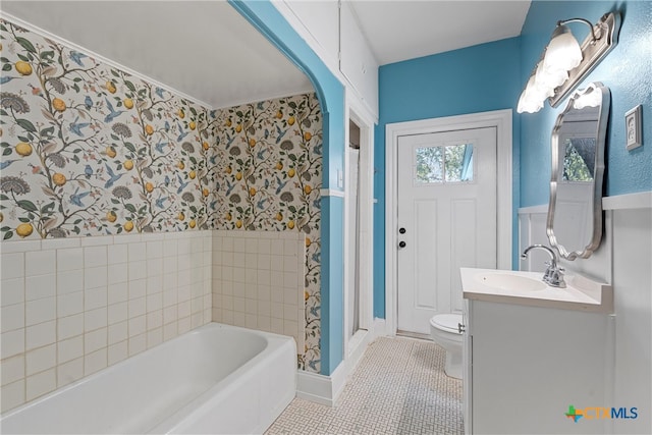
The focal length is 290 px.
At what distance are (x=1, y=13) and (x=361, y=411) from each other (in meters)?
2.59

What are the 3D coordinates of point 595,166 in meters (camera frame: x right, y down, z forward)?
(1.02, -0.19, 1.09)

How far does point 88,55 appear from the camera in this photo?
1.48 meters

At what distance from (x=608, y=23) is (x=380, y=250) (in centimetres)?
212

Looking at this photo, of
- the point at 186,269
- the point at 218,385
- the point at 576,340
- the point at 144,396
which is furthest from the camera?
the point at 186,269

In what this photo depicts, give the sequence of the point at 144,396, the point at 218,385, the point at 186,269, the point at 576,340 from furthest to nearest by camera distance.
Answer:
the point at 186,269
the point at 144,396
the point at 218,385
the point at 576,340

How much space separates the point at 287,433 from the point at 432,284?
1743 millimetres

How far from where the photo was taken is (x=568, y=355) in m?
1.05

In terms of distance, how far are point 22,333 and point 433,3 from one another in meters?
3.01

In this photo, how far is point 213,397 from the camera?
1.26 meters

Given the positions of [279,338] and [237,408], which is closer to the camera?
[237,408]

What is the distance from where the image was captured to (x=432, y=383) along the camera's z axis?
2.00m

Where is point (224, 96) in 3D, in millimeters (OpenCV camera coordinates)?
(-732, -875, 2086)

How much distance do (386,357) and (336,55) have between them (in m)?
2.32

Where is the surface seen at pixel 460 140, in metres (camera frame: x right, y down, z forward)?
(1.21, -0.70, 2.59)

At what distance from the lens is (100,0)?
45.9 inches

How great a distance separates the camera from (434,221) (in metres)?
2.69

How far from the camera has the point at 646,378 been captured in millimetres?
833

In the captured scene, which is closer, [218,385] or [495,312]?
[495,312]

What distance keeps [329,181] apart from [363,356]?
60.6 inches

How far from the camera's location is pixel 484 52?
2498 millimetres

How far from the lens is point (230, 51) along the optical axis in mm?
1544

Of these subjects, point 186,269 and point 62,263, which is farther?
point 186,269
